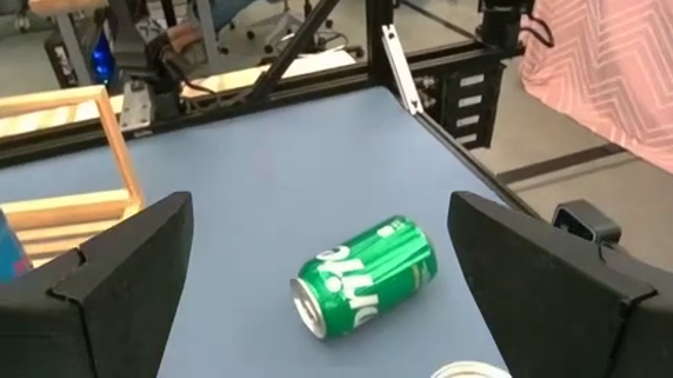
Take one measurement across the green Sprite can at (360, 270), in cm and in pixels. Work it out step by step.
Real size ≈ 6.3 cm
Edge pixels: (346, 242), (382, 311)
Size in pixels = √((382 - 346)² + (311 - 242)²) = 78 px
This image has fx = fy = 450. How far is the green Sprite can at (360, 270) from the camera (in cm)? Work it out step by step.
Distance from the camera = focal length × real size / size in pixels = 450 × 6.3 / 78 = 36.3 cm
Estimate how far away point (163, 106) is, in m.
0.696
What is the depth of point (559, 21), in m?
1.869
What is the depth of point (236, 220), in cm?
52.2
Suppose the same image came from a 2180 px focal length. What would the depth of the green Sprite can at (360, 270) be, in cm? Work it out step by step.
Distance from the camera = focal length × real size / size in pixels = 2180 × 6.3 / 78 = 176.1 cm
